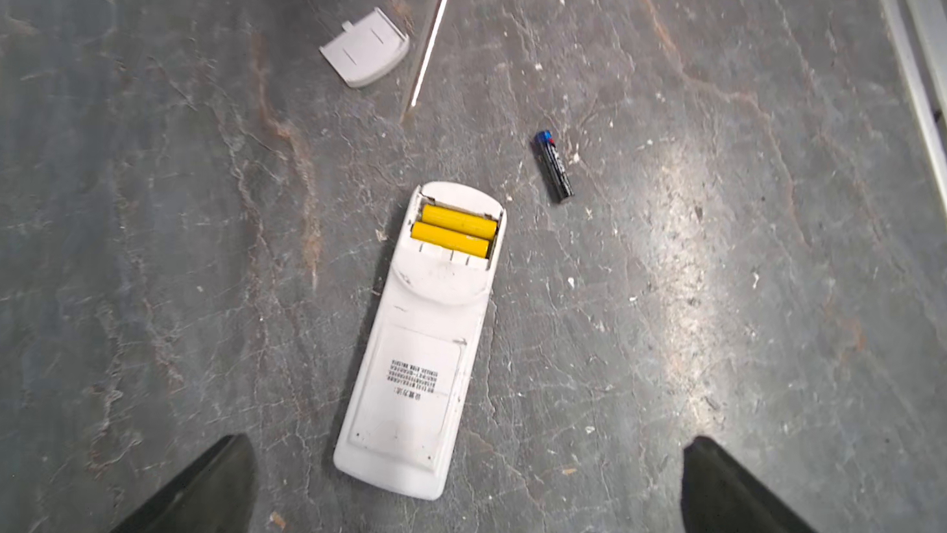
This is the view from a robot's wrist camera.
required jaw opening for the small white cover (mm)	50
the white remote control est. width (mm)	55
